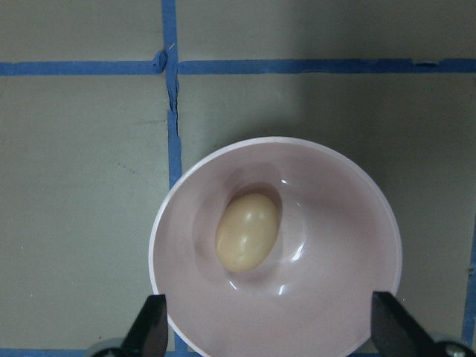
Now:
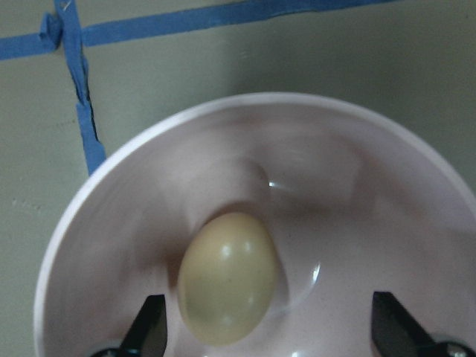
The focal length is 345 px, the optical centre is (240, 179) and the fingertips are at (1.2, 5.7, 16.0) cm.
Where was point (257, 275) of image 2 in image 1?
[265, 232]
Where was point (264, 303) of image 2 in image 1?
[266, 251]
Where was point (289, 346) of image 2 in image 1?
[278, 284]
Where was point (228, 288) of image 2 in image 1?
[246, 236]
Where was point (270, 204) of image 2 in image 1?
[280, 193]
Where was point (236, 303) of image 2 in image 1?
[249, 245]
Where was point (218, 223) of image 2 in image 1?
[247, 198]
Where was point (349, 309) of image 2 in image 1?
[319, 268]
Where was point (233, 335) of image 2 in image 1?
[245, 267]
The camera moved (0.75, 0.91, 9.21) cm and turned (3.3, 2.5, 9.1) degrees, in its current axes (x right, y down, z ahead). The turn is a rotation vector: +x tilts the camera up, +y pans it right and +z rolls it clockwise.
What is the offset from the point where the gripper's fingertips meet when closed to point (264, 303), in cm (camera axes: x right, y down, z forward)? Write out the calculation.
Same point in image 1: (266, 251)
Lens distortion: small
With the camera's turn undone = (266, 251) rotated by (-3.3, -2.5, -9.1) degrees = (264, 268)
Disparity in y = 268 - 303 = -35 px
Pixels from centre = 268 - 179 = 89 px
Depth = (focal length · move down - pixels from centre · move ahead) / disparity = (345 · 0.91 - 89 · 9.21) / (-35) = (313.95 - 819.69) / (-35) = -505.74 / (-35) = 14.4 cm
Right of the camera = (x - centre x) · depth / focal length = (264 - 240) · 14.4 / 345 = 1.0 cm
Down from the camera = (y - centre y) · depth / focal length = (303 - 179) · 14.4 / 345 = 5.2 cm
From the fingertips = (right, down, depth) - fingertips = (1.0, 5.2, 14.4) - (1.2, 5.7, 16.0) = (-0.2, -0.5, -1.6) cm
Between the fingers? yes
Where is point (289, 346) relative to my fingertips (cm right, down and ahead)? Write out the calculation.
Same point in image 1: (278, 284)
Lens distortion: small
With the camera's turn undone = (278, 284) rotated by (-3.3, -2.5, -9.1) degrees = (281, 299)
Disparity in y = 299 - 346 = -47 px
Pixels from centre = 299 - 179 = 120 px
Depth = (focal length · move down - pixels from centre · move ahead) / disparity = (345 · 0.91 - 120 · 9.21) / (-47) = (313.95 - 1105.2) / (-47) = -791.25 / (-47) = 16.8 cm
Right of the camera = (x - centre x) · depth / focal length = (289 - 240) · 16.8 / 345 = 2.4 cm
Down from the camera = (y - centre y) · depth / focal length = (346 - 179) · 16.8 / 345 = 8.1 cm
From the fingertips = (right, down, depth) - fingertips = (2.4, 8.1, 16.8) - (1.2, 5.7, 16.0) = (1.2, 2.4, 0.8) cm
Between the fingers? no
